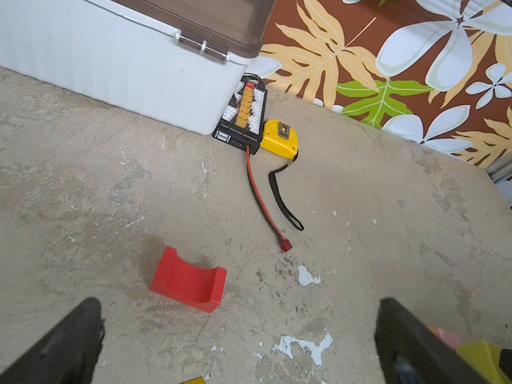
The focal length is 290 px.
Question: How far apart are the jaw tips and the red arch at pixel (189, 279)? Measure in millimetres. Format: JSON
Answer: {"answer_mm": 193}

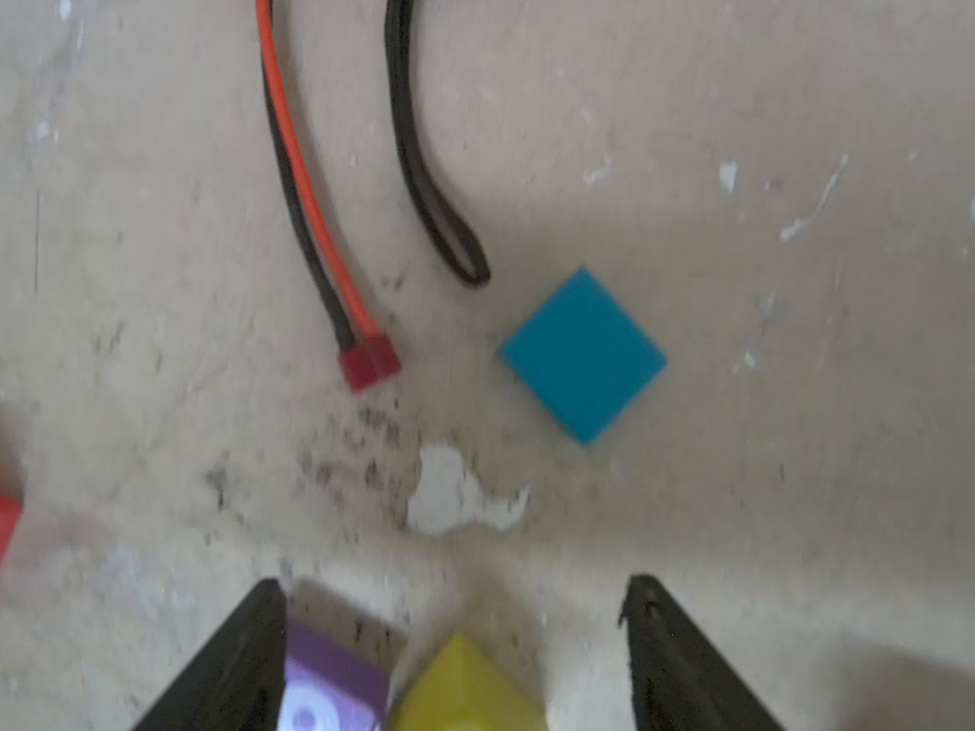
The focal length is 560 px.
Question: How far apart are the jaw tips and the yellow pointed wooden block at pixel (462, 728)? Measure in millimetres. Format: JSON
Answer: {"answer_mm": 31}

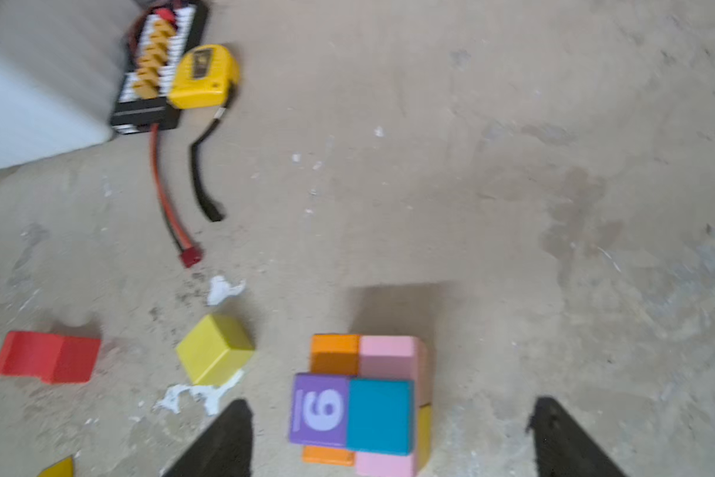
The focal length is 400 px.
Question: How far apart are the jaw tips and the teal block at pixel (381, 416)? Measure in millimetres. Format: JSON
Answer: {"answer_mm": 97}

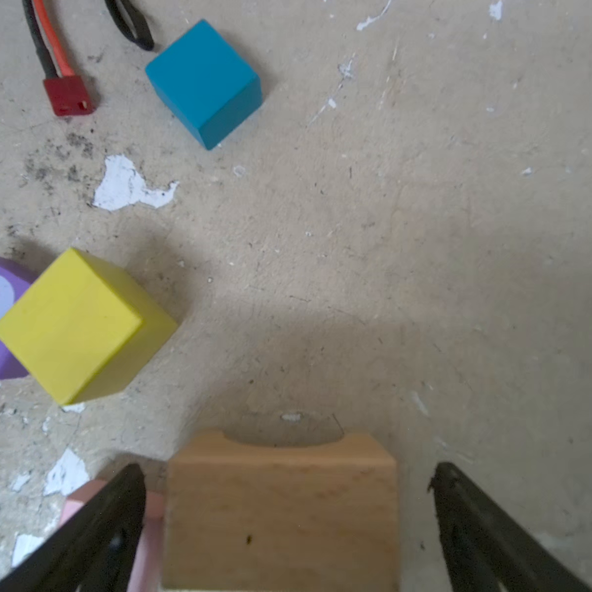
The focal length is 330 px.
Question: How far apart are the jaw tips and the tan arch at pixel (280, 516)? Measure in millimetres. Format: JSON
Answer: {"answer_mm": 18}

